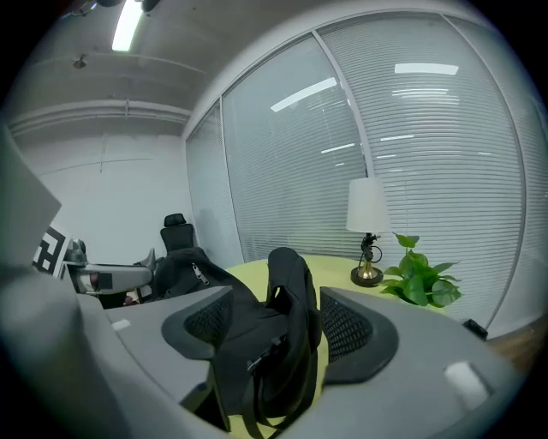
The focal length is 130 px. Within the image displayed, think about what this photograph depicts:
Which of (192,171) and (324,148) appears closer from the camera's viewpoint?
(324,148)

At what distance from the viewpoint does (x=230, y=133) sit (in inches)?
42.11

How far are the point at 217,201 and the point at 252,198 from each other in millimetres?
558

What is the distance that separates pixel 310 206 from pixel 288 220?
7.49 inches

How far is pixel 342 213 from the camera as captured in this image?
667 millimetres

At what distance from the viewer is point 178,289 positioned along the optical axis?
0.654ft

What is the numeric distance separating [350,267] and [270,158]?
2.785 ft

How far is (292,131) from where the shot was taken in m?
0.742

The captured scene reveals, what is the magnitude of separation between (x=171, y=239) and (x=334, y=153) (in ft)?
7.322

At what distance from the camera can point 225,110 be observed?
3.515 ft

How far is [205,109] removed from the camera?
49.04 inches

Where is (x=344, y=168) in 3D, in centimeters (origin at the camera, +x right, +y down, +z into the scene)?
(37.6, -27.7, 61.9)

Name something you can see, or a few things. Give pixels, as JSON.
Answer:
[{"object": "padded shoulder strap", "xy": [291, 292]}]

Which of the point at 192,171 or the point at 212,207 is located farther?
the point at 192,171

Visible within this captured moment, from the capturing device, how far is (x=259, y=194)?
3.251ft

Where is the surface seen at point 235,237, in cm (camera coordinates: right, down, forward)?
(-38.9, 17.1, 126.0)

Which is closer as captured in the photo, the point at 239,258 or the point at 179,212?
the point at 239,258

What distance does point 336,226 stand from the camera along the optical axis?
701 millimetres
